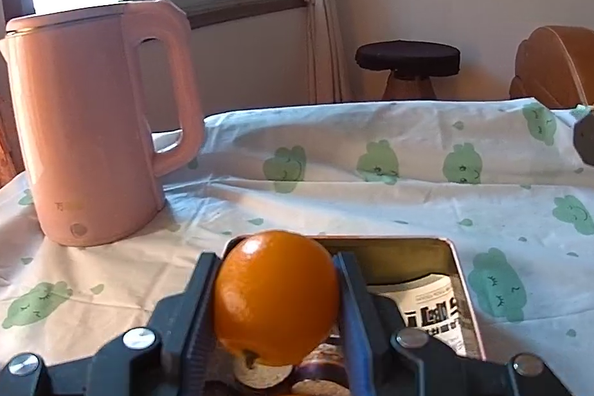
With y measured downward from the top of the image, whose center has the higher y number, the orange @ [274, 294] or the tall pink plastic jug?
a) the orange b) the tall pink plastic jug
a

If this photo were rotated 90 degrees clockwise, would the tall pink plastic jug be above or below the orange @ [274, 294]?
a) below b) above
b

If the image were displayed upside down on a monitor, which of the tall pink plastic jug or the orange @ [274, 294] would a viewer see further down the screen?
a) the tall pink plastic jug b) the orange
a

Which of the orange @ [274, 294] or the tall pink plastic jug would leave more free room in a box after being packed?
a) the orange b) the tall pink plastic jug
a

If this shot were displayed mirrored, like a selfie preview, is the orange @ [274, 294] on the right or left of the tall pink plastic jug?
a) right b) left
b

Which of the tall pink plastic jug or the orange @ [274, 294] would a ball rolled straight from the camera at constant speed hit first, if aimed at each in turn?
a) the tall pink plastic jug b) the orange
b

